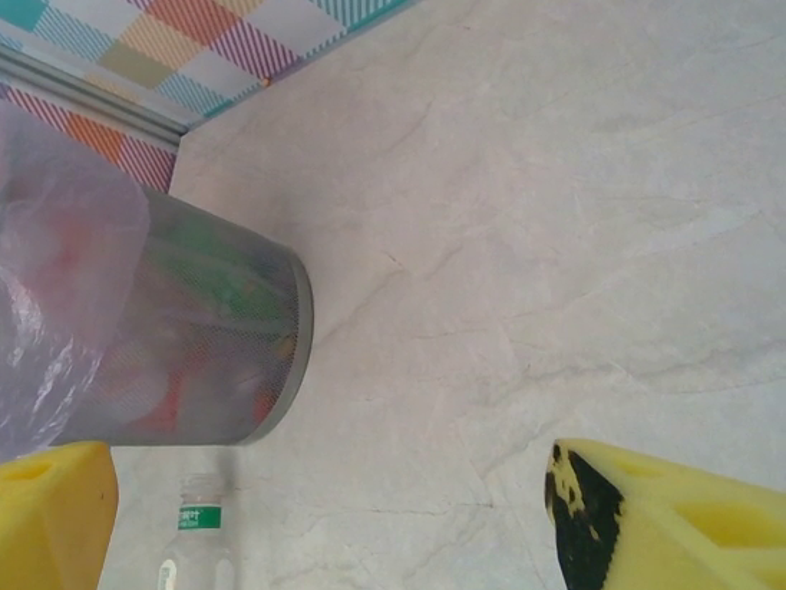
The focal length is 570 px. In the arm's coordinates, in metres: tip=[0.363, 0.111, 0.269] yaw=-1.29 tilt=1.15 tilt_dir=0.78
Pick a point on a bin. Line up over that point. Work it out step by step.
Bin: pixel (211, 328)
Spot straight below the gripper: (756, 514)
Offset right in the picture ≈ -0.301 m
Offset up in the picture ≈ 0.145 m
Picture right, in the arm's axes = (cos(yaw), sin(yaw)) = (cos(-1.29), sin(-1.29)) = (0.277, -0.961)
Picture up, in the arm's axes = (-sin(yaw), cos(yaw)) = (0.961, 0.277)
Move = offset right × picture right + offset up × picture up = -0.301 × (0.277, -0.961) + 0.145 × (0.961, 0.277) = (0.056, 0.329) m
New position = tip + move = (0.363, 0.111) + (0.056, 0.329) = (0.419, 0.440) m
Length of the move = √(0.056² + 0.329²) = 0.334 m
Lined up already (within 0.02 m)? 0.334 ≥ 0.02, so no
